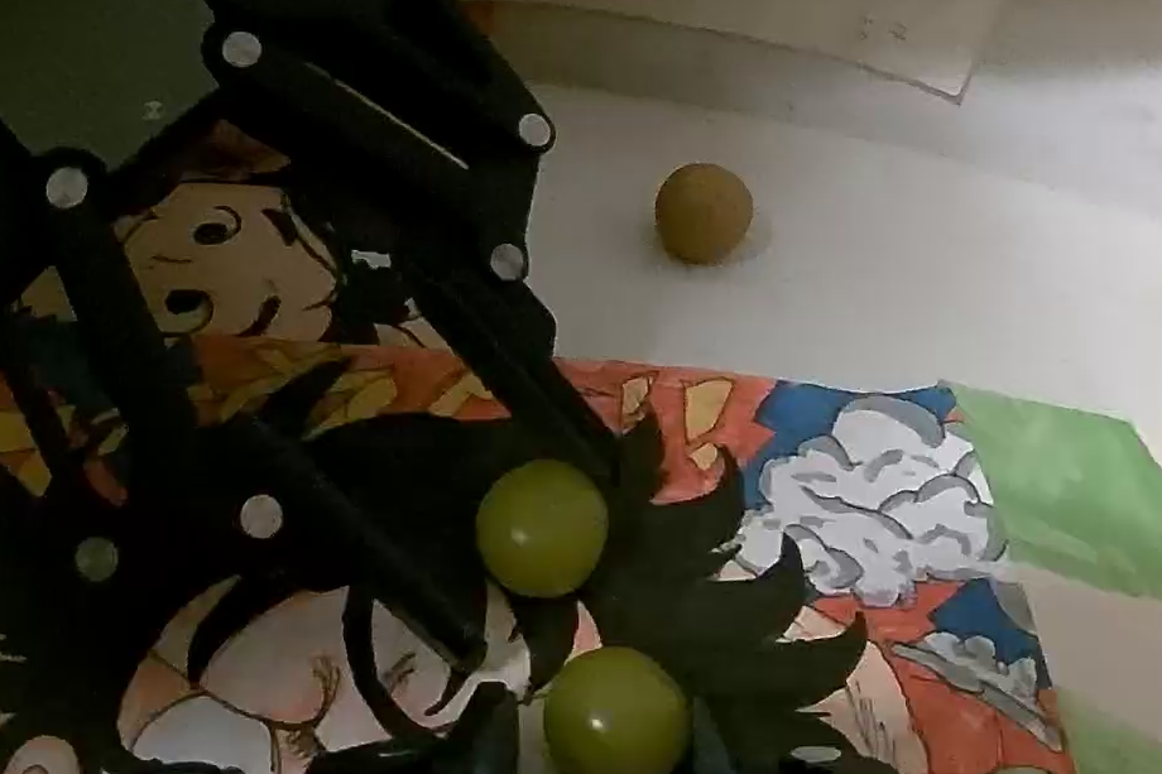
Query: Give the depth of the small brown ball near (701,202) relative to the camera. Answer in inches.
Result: Approx. 9.5 in.
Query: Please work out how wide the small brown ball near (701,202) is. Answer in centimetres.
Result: Approx. 2.6 cm.
